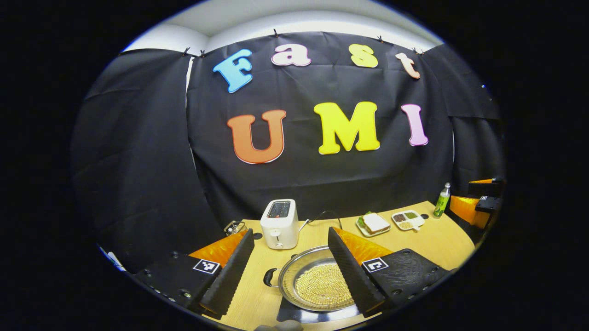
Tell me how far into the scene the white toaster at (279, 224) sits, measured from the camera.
around 18.0 in
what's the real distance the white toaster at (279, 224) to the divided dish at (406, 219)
around 23.0 in
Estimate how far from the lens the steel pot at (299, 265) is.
around 13.3 in
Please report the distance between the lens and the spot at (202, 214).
around 27.6 in
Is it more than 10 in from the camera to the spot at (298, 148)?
yes
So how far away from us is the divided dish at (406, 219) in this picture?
around 19.7 in
